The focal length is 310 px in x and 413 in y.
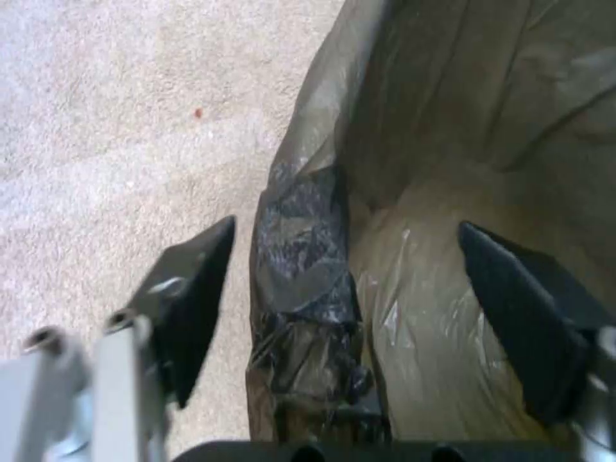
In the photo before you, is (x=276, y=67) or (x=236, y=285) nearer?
(x=236, y=285)

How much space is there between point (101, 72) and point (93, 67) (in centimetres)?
1.0

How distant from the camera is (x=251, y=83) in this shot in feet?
1.192

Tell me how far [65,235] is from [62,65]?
0.154m

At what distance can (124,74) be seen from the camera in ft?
1.137

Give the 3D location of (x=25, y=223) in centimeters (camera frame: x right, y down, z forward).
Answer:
(-26.0, -0.8, 28.9)

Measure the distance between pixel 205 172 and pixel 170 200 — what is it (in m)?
0.040

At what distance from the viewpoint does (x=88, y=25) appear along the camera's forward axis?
0.359 m

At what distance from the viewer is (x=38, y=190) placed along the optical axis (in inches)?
11.81

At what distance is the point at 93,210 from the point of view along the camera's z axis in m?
0.301

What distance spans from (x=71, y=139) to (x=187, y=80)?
125 millimetres

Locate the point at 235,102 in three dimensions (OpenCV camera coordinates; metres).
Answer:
(-0.080, -0.112, 0.354)

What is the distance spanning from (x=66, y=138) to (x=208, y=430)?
261 millimetres

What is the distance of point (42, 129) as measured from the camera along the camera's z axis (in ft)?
1.042

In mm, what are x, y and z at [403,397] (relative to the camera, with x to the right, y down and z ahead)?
(91, 114, 293)

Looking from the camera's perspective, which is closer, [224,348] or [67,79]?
[224,348]

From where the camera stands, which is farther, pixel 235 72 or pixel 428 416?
pixel 235 72

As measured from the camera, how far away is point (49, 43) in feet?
1.137

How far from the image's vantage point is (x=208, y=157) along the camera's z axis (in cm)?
33.1

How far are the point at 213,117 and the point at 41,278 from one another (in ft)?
0.642

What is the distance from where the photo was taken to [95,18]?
14.29 inches
